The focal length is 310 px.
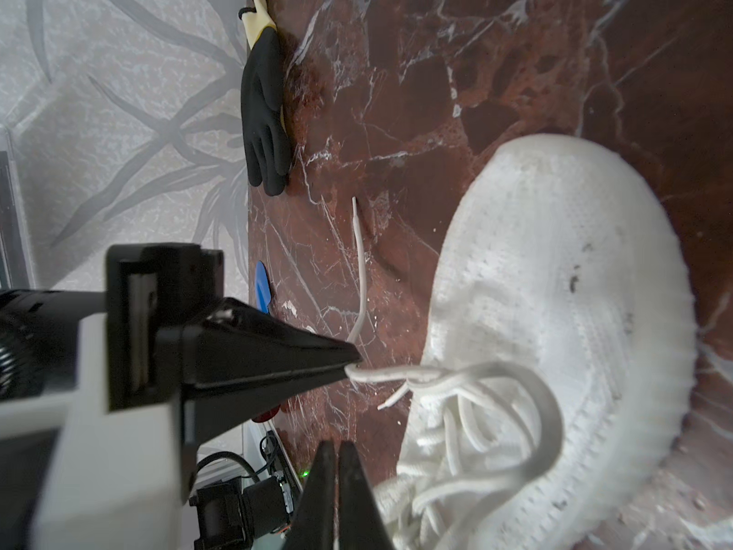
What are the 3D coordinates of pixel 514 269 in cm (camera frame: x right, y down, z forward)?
(5.8, -0.2, 13.1)

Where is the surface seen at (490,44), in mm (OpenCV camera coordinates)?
(59, -106, 160)

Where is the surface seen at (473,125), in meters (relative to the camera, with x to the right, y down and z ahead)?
(0.055, -0.073, 0.171)

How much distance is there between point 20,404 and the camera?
60 millimetres

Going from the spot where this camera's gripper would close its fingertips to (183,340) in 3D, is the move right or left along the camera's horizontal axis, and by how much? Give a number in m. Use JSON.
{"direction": "left", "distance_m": 0.059}

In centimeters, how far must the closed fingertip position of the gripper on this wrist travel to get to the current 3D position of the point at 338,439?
26.1

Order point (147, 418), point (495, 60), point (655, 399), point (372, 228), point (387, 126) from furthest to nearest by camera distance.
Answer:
point (372, 228) > point (387, 126) > point (495, 60) > point (655, 399) > point (147, 418)

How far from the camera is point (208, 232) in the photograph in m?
0.581

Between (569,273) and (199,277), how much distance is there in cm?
15.6

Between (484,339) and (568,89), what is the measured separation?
0.102m

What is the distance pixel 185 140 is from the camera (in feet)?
1.691

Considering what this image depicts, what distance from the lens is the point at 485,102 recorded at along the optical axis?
0.538 feet

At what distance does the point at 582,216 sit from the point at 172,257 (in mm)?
154

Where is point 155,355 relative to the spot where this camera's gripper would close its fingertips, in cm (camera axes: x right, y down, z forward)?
(-6.9, -2.2, 1.7)

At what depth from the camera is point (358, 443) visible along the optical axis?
0.295 m

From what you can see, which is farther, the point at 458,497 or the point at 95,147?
the point at 95,147

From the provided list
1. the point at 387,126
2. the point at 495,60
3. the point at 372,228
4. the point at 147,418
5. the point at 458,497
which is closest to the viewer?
the point at 147,418

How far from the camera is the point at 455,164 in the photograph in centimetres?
18.2

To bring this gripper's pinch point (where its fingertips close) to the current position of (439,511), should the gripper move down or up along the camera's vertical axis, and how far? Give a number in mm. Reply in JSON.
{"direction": "down", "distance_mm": 39}

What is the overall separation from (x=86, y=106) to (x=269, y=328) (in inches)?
20.91

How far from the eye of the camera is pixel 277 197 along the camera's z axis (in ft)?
1.365

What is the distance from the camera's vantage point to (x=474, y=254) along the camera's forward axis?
0.142m

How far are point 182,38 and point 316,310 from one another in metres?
0.480

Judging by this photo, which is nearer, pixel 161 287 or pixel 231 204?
pixel 161 287

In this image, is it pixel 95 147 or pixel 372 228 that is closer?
pixel 372 228

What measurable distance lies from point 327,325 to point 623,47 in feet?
0.908

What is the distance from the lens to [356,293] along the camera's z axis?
10.89 inches
